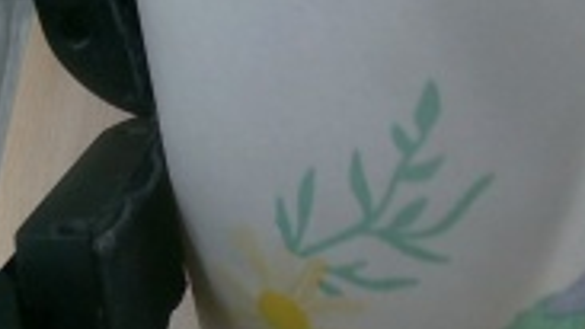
What distance separates the point at [295, 97] from the camera? Use a full sentence.
Looking through the camera, the point at [295, 97] is about 5.7 centimeters away.
Tell me if the point at [199, 263] is nearer to the camera than 15 centimeters. Yes or no?
yes
Give the 3D distance separating the point at [468, 87] and the point at [532, 311]. Use a full sentence.
The estimated distance from the point at [532, 311] to the point at [468, 87] is 2.8 centimeters.
How far away does the point at [471, 212] sit from the point where this was shot? Use a full sentence.
The estimated depth of the point at [471, 212] from the camera is 6.0 centimeters.
what is distance between the point at [436, 209] and the point at [471, 212]
Use a full sentence.
The direct distance between the point at [436, 209] and the point at [471, 212] works out to 0.3 centimeters.
How far does the camera sit from the point at [244, 285]? Use a full sentence.
In camera coordinates, the point at [244, 285] has a depth of 7.5 centimeters.
What's the distance from my viewpoint to the point at [436, 209]? Use a full sentence.
The point at [436, 209] sits 6.0 centimeters from the camera.
How far into the scene is the point at [468, 87], counting from the camera? Use a full sentence.
The point at [468, 87] has a depth from the camera of 5.3 centimeters.
